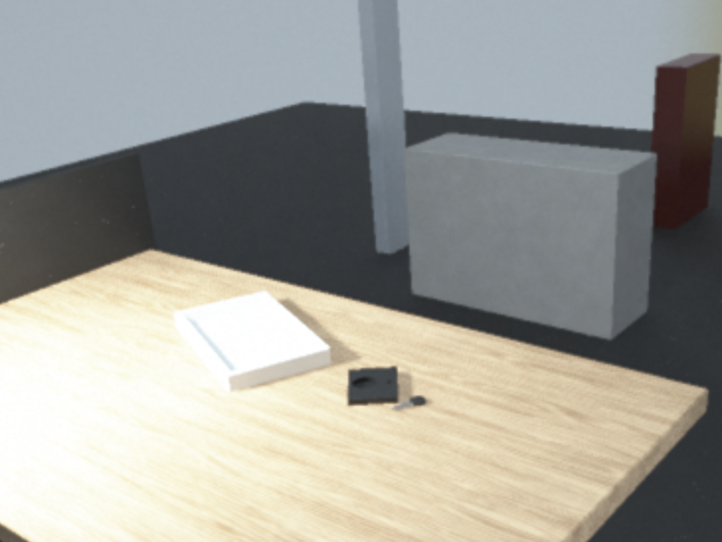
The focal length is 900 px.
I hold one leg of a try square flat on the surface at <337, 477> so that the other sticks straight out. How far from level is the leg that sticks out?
90°

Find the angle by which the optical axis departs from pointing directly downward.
70°

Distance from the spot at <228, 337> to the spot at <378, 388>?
27.1 cm

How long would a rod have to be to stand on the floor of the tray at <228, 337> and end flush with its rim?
1.5 cm

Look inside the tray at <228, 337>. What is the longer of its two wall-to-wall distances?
22.1 cm

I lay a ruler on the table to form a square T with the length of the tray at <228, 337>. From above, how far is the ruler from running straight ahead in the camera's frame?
64°

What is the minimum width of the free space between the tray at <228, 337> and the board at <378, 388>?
4.3 cm

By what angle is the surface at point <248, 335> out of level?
0°

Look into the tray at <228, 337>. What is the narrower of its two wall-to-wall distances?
12.1 cm

